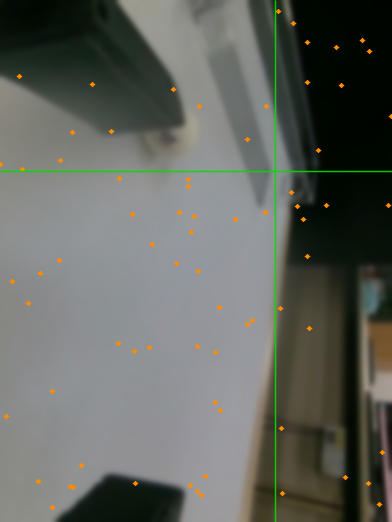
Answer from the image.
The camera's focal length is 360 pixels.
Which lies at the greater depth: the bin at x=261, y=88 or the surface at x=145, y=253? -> The bin at x=261, y=88.
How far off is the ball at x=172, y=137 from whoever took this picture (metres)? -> 0.243 meters.
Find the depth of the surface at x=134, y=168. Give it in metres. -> 0.252 meters.
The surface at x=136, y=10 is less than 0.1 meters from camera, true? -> No.
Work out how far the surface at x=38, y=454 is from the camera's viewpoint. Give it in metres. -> 0.165 meters.
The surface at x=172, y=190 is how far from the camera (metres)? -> 0.295 meters.
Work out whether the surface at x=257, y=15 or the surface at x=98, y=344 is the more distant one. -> The surface at x=257, y=15.
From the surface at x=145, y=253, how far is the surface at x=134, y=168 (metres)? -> 0.060 meters.
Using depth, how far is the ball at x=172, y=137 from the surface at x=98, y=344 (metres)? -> 0.144 meters.
